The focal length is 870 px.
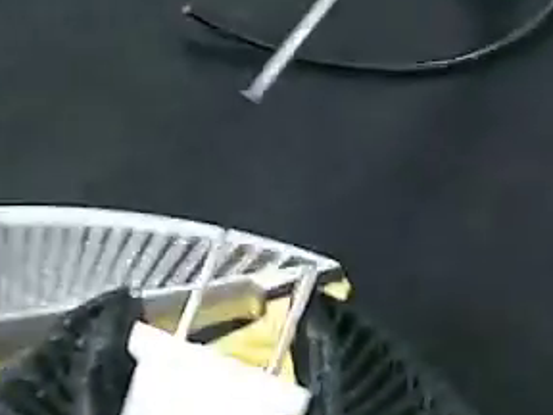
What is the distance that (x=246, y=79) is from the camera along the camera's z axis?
26.5 cm

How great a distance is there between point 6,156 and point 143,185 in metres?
0.040

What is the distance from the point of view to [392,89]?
267 millimetres

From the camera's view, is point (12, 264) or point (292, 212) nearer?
point (12, 264)

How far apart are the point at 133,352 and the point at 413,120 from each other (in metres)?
0.165

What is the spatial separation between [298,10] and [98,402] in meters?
0.183

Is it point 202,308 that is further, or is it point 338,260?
point 338,260

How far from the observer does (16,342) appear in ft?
0.472

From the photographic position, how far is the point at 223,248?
6.04 inches

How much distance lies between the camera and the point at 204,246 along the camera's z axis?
0.153 m

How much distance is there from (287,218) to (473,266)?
0.188 feet

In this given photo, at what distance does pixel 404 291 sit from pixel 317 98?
63mm

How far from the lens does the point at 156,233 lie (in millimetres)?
152

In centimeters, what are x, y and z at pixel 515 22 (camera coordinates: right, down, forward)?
(7.5, -5.8, 27.4)

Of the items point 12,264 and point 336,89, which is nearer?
point 12,264

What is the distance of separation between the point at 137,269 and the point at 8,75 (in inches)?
5.29

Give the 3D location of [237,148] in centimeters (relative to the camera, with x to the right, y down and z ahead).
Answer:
(-1.2, -1.8, 26.1)

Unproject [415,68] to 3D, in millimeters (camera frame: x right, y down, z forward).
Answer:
(43, -43, 267)

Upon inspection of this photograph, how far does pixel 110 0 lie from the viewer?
266 millimetres

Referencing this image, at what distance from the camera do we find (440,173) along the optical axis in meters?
0.263

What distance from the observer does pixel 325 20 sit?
10.61 inches
